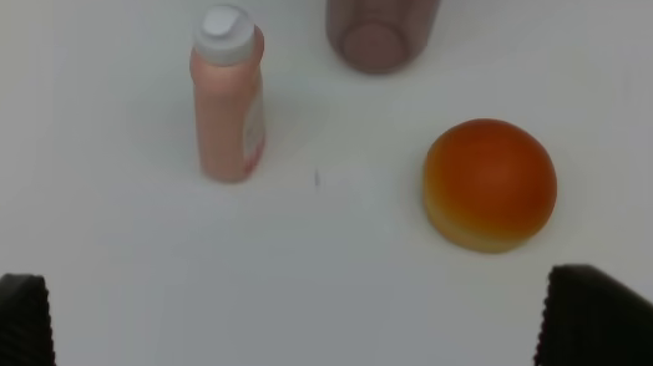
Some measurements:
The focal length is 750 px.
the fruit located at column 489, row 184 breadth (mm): 65
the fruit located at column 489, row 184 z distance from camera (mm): 366
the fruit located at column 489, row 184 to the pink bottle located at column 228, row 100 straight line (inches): 5.2
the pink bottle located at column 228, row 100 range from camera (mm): 349
